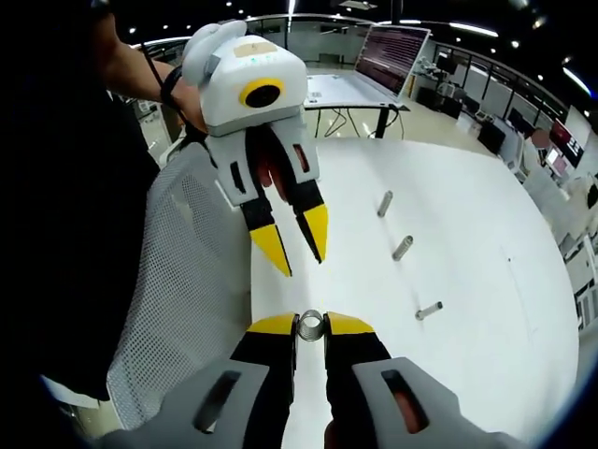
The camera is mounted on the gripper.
please estimate depth for the spot at pixel 345,320
Measure in cm. -> 9.8
What's the distance from my viewpoint to the spot at pixel 330,94 in cm? -> 43.2
i need the depth for the spot at pixel 434,271
Measure in cm. -> 29.0
